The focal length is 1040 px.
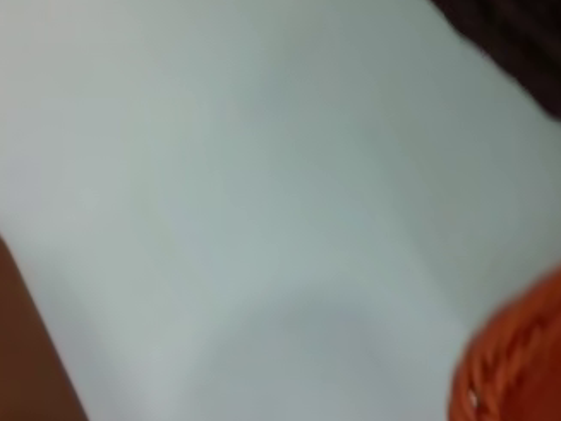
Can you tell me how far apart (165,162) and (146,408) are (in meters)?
0.095

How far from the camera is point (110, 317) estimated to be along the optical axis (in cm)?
40.3

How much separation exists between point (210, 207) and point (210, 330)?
0.157ft

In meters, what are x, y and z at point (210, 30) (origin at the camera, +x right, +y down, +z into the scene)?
(-0.028, -0.073, 0.425)

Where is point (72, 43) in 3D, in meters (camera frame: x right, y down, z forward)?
(-0.086, -0.070, 0.445)

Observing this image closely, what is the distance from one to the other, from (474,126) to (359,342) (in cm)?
9.0

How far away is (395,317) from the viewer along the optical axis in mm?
366

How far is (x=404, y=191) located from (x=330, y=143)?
0.116 feet

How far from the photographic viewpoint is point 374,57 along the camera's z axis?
15.70 inches

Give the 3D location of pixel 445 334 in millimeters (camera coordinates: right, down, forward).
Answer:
(57, 43, 359)

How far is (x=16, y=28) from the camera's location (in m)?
0.456

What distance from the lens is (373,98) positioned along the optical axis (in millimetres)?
394

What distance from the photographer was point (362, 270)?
0.375 meters

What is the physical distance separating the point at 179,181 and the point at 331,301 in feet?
0.262

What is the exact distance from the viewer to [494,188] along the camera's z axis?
1.212 ft

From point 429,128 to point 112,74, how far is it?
0.136 metres

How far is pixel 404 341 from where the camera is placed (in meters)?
0.363

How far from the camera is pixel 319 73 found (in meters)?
0.404
